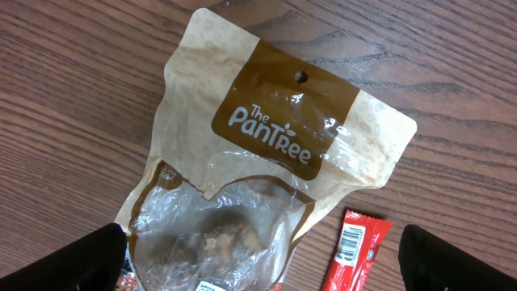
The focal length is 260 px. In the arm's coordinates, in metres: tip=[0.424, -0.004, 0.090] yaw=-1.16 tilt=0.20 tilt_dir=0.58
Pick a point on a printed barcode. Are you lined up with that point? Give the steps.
Printed barcode: at (352, 234)
Spot straight below the gripper: (261, 173)
Gap right in the picture ≈ 0.065 m
Gap up in the picture ≈ -0.053 m
Picture right, in the arm's axes = (cos(yaw), sin(yaw)) = (cos(-1.16), sin(-1.16)) = (0.399, -0.917)
Picture up, in the arm's axes = (-sin(yaw), cos(yaw)) = (0.917, 0.399)
Move = gap right · picture right + gap up · picture up = 0.065 · (0.399, -0.917) + (-0.053) · (0.917, 0.399) = (-0.023, -0.081) m
New position = tip + move = (0.424, -0.004) + (-0.023, -0.081) = (0.401, -0.085) m
Distance to move = √((-0.023)² + (-0.081)²) = 0.084 m
Lined up (within 0.02 m)? 0.084 ≥ 0.02, so no
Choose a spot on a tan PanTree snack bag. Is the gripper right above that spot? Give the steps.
Tan PanTree snack bag: at (275, 138)
Spot straight below the gripper: (261, 173)
Gap right in the picture ≈ 0.009 m
Gap up in the picture ≈ 0.022 m
Picture right, in the arm's axes = (cos(yaw), sin(yaw)) = (cos(-1.16), sin(-1.16)) = (0.399, -0.917)
Picture up, in the arm's axes = (-sin(yaw), cos(yaw)) = (0.917, 0.399)
Move = gap right · picture right + gap up · picture up = 0.009 · (0.399, -0.917) + 0.022 · (0.917, 0.399) = (0.024, 0.001) m
New position = tip + move = (0.424, -0.004) + (0.024, 0.001) = (0.448, -0.003) m
Distance to move = √(0.024² + 0.001²) = 0.024 m
Lined up (within 0.02 m)? 0.024 ≥ 0.02, so no
